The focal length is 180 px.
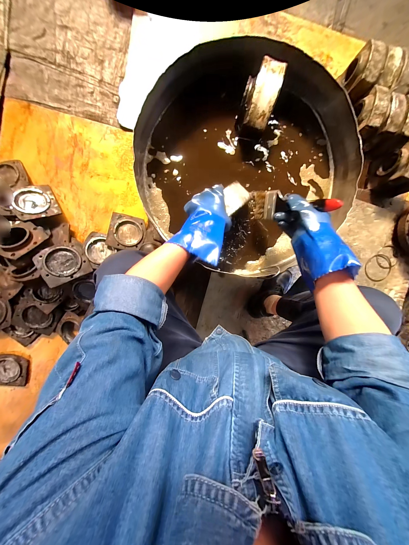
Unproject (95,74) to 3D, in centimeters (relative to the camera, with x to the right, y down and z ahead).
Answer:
(-51.4, -93.5, 84.4)

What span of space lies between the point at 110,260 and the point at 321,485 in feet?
1.338

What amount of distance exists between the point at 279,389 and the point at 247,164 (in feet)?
1.854

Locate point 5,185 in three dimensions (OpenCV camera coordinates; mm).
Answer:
(-973, -422, 874)

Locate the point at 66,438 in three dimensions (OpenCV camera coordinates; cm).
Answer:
(-11.1, 13.3, 14.3)

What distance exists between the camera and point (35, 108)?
85.2cm

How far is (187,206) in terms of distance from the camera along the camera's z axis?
44.6 cm

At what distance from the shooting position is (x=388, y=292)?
95.1 cm

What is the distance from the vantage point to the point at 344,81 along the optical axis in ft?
2.667

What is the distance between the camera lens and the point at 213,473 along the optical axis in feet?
0.511

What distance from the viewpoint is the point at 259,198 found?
1.568ft

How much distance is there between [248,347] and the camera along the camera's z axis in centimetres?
37.5

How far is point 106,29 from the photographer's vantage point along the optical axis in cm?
82.9

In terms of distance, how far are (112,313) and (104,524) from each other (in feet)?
0.599

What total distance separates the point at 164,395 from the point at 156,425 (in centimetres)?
3.0

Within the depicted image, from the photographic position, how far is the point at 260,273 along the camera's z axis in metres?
0.566

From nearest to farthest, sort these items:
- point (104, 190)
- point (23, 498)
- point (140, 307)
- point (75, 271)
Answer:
point (23, 498) < point (140, 307) < point (75, 271) < point (104, 190)

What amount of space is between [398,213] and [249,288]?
85.4cm

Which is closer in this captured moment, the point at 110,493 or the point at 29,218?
the point at 110,493

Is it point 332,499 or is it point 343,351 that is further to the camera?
point 343,351

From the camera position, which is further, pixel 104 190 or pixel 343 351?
pixel 104 190

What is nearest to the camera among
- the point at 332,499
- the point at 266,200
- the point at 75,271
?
the point at 332,499

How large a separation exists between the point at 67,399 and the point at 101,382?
0.092 ft
